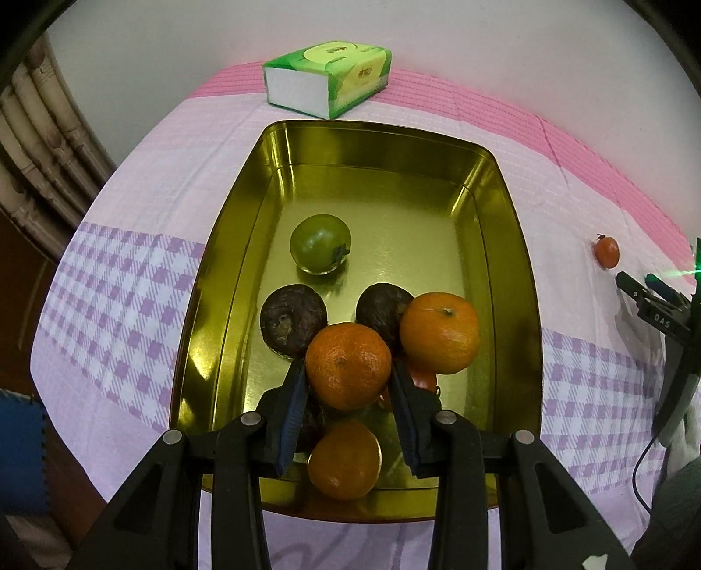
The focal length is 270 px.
Of the point at (270, 224) and the point at (428, 472), which has the smaller depth?
The point at (428, 472)

What depth does the camera see the point at (285, 318) at, in cm?
13.5 cm

How far does the camera sit from the point at (371, 198), in cm?
19.6 cm

